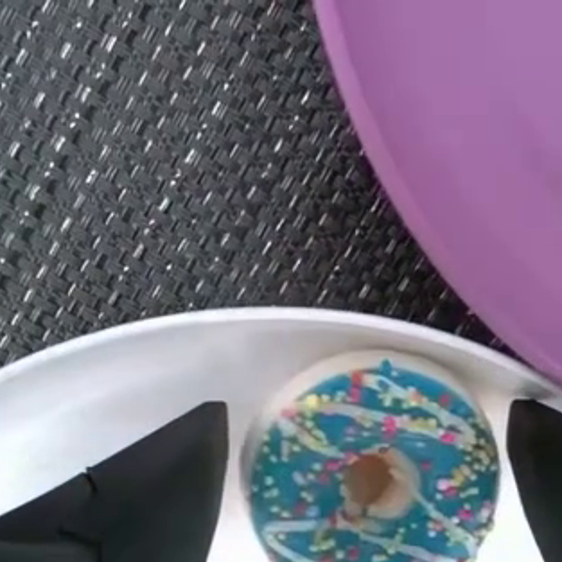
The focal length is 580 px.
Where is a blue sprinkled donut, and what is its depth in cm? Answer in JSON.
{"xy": [370, 483], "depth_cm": 10.1}
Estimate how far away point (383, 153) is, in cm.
8.6
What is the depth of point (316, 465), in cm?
9.8
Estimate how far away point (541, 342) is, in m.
0.09
